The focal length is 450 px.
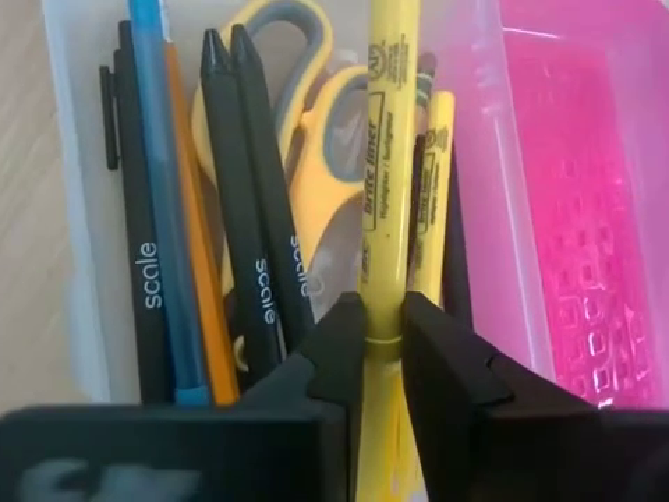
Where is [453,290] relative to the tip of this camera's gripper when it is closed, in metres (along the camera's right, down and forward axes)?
(0.033, -0.004, 0.056)

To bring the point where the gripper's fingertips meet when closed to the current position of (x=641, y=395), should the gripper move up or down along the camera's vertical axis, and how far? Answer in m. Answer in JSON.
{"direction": "down", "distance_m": 0.055}

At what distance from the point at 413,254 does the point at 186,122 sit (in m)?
0.08

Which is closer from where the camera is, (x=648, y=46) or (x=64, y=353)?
(x=64, y=353)

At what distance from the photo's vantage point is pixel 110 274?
0.412 ft

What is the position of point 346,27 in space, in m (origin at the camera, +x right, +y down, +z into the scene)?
(0.004, -0.079, 0.159)

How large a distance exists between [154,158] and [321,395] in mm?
87

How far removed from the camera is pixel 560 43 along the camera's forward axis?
0.712 feet

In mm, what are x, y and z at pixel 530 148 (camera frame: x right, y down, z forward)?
(90, -47, 207)

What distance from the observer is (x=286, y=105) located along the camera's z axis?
0.14m

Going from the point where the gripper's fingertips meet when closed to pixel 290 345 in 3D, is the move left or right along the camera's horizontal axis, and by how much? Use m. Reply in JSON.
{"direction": "left", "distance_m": 0.022}

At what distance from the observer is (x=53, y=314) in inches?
4.68

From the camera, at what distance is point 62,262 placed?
0.12 m

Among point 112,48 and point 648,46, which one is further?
point 648,46

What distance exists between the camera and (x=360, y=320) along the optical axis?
9.4cm

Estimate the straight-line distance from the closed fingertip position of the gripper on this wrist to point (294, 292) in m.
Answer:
0.03

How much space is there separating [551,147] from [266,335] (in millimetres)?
167

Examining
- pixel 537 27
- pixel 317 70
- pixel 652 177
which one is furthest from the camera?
pixel 652 177

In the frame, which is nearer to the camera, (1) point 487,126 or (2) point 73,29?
(2) point 73,29

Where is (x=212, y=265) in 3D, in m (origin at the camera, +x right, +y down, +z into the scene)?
(-0.034, 0.004, 0.128)

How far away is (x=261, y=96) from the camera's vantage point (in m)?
0.13

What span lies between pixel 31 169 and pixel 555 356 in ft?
0.69

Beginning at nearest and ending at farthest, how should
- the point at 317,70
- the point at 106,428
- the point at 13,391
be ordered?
the point at 106,428 → the point at 13,391 → the point at 317,70

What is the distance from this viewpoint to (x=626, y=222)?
0.768 ft

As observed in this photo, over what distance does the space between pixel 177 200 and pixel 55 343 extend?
4.9cm

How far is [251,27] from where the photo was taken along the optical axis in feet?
0.46

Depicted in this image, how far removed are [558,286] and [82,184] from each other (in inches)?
7.67
